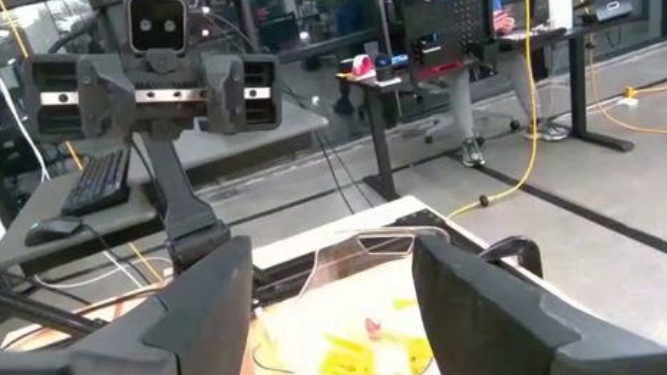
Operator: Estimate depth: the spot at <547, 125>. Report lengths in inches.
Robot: 133
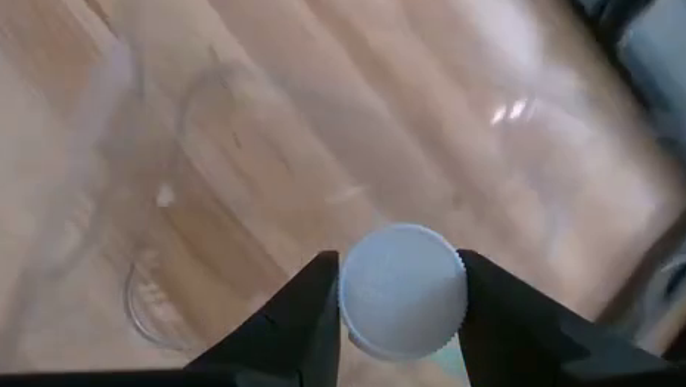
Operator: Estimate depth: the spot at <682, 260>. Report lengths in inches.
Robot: 12
